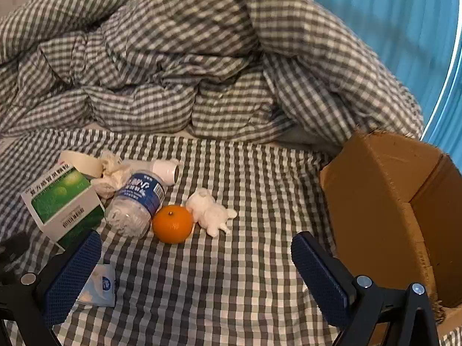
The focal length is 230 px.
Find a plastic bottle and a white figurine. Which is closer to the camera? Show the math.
Plastic bottle: at (130, 213), depth: about 28.5 cm
White figurine: at (210, 214), depth: about 31.6 cm
Compare the depths: 28.5 < 31.6
Closer: plastic bottle
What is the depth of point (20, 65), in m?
0.403
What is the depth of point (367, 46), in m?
0.277
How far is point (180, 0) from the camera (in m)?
0.332
